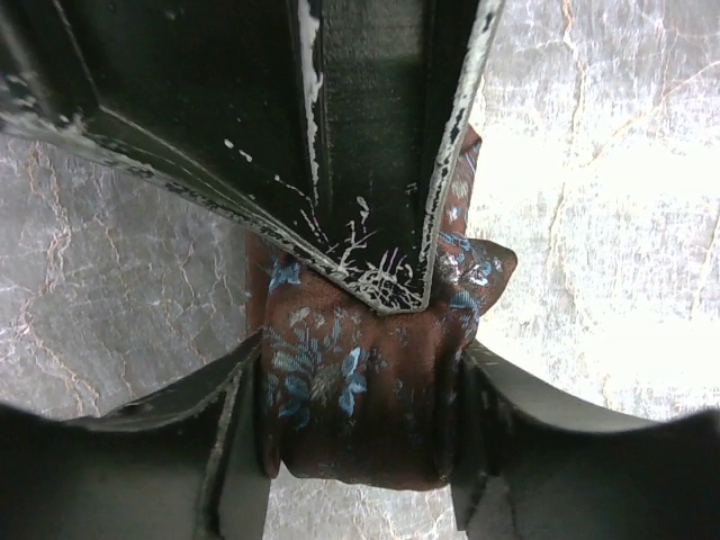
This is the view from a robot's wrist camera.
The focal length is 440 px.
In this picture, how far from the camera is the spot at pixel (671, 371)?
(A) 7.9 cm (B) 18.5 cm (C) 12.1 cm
(B) 18.5 cm
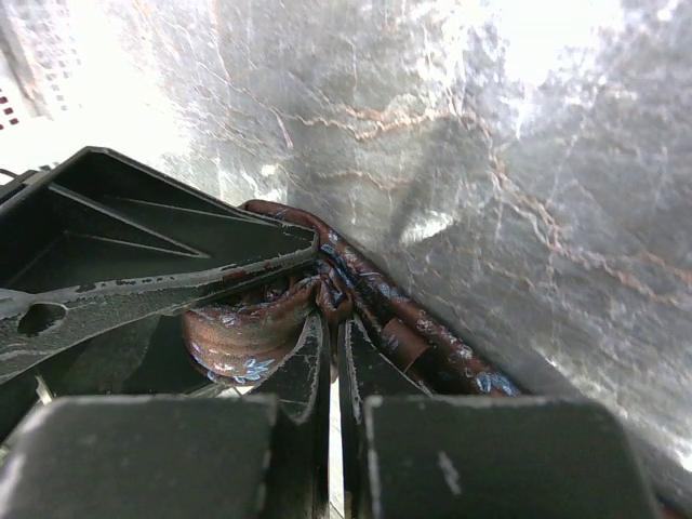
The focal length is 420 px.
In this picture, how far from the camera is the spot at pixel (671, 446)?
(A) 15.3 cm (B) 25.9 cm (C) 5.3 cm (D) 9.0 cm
(D) 9.0 cm
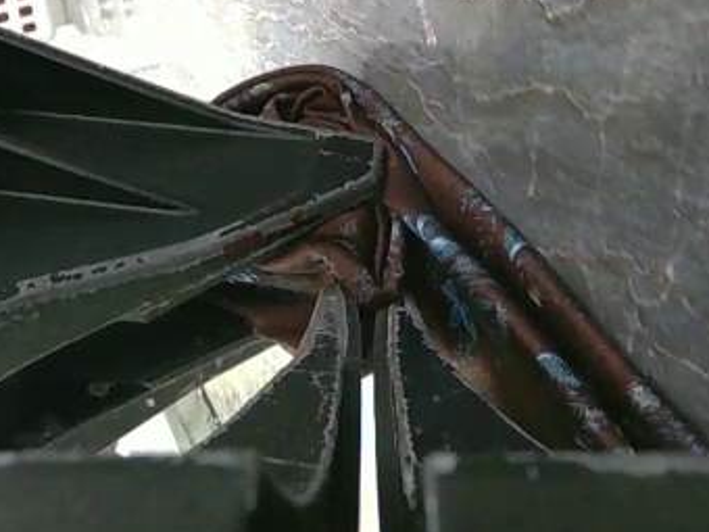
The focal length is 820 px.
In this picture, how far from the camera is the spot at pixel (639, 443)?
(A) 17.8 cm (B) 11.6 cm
(B) 11.6 cm
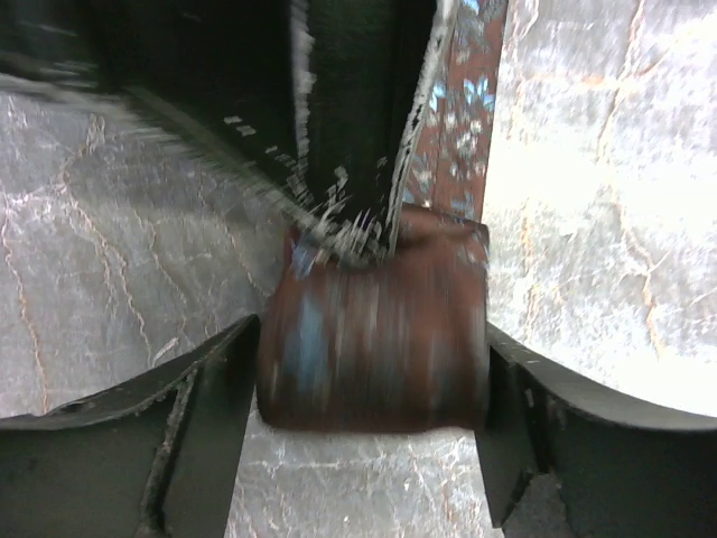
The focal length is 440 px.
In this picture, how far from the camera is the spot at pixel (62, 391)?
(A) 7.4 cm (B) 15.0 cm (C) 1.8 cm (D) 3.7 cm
(B) 15.0 cm
